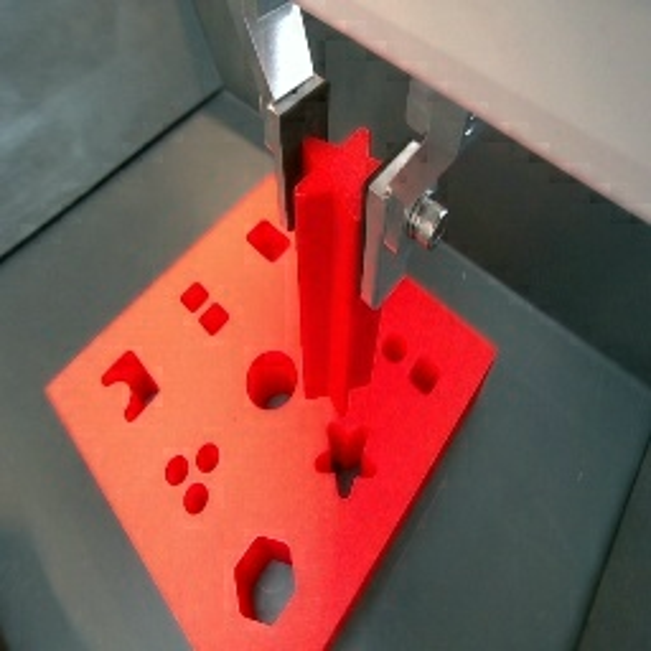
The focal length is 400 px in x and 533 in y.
Of the surface at (240,629) and the surface at (268,370), nearest the camera position is the surface at (240,629).
From the surface at (268,370) to the surface at (514,110) it is 0.245 metres.
The surface at (72,489) is at a depth of 0.300 metres.
Looking through the camera, the surface at (291,405) is about 0.266 metres away.
The camera sees the surface at (514,110) at a depth of 0.068 metres.
The 3D distance between the surface at (291,405) and the surface at (72,489) comes to 0.181 metres.
Along the camera's viewing axis, the surface at (72,219) is 0.435 metres out.
